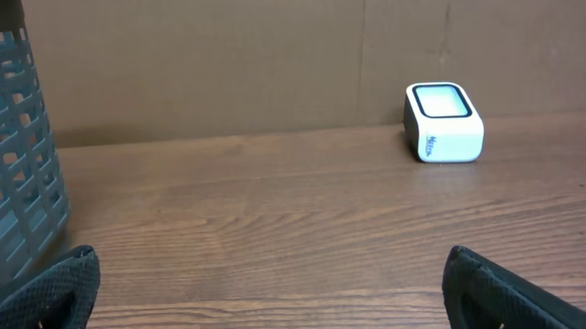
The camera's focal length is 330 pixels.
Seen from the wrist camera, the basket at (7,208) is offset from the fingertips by 9.0 in left.
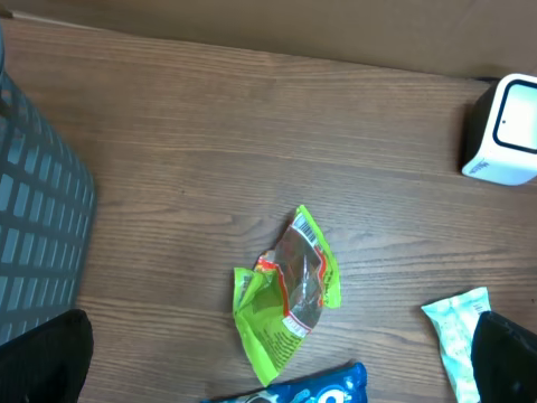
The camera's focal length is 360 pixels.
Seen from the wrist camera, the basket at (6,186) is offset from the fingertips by 8.0 in left.
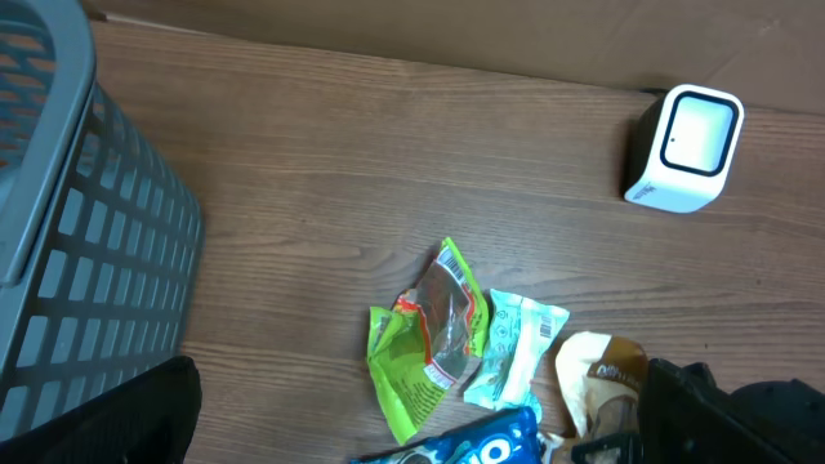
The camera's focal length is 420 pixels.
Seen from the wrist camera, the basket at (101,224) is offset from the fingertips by 8.1 in left.
